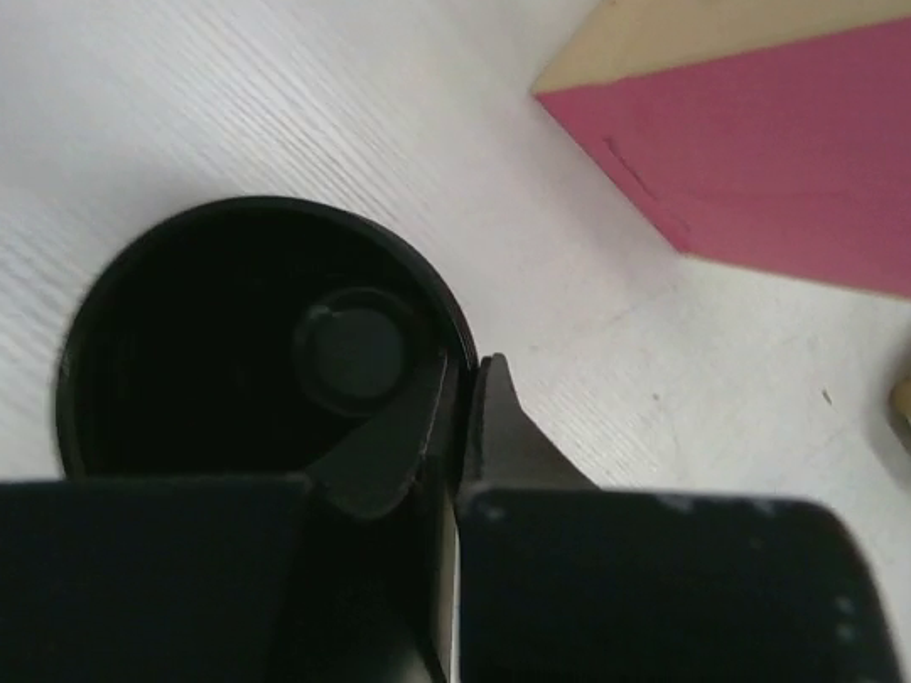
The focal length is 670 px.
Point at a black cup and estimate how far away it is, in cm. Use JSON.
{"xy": [260, 324], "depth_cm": 19.6}
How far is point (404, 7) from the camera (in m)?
0.243
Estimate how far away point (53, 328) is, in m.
0.213
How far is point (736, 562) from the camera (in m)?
0.031
